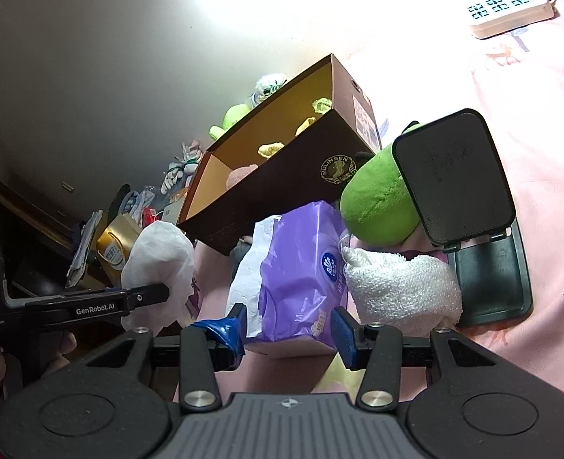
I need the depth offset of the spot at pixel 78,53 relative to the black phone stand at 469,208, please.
about 55.0 centimetres

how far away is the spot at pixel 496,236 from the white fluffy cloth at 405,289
about 7.2 centimetres

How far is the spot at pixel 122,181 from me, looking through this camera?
about 133.2 centimetres

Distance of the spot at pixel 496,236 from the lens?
about 15.9 centimetres

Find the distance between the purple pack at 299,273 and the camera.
about 28.0 centimetres

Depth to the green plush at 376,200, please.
about 25.2 centimetres

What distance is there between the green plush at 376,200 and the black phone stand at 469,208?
about 8.9 centimetres

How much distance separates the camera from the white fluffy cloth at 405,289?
about 18.6 centimetres

